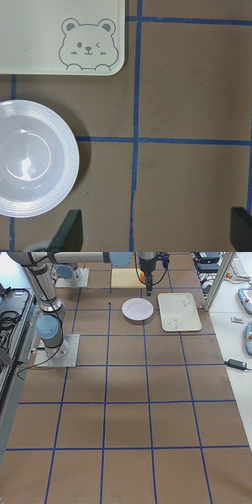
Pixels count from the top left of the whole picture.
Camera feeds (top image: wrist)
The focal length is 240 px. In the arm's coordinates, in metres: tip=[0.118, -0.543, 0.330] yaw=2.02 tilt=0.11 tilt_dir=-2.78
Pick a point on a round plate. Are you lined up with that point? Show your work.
Round plate: pixel (22, 157)
Going straight down, the gripper lands at: (142, 156)
Offset right in the image ≈ -0.238 m
Offset up in the image ≈ 0.005 m
Image right, in the arm's axes = (cos(yaw), sin(yaw)) = (cos(2.02), sin(2.02)) = (-0.434, 0.901)
Image up, in the arm's axes = (-sin(yaw), cos(yaw)) = (-0.901, -0.434)
Move = offset right · image right + offset up · image up = -0.238 · (-0.434, 0.901) + 0.005 · (-0.901, -0.434) = (0.099, -0.217) m
New position = tip + move = (0.118, -0.543) + (0.099, -0.217) = (0.217, -0.760) m
Distance to move = √(0.099² + (-0.217)²) = 0.239 m
Lined up (within 0.02 m)? 0.239 ≥ 0.02, so no
